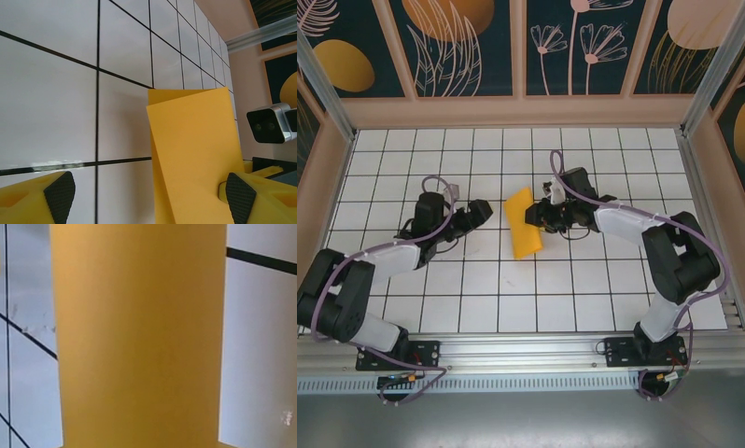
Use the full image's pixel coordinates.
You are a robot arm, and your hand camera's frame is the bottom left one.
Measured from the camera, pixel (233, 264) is 18 centimeters away.
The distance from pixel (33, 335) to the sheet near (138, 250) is 29 centimeters.
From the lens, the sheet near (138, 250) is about 5 centimeters away.
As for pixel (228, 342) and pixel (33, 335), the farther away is pixel (33, 335).
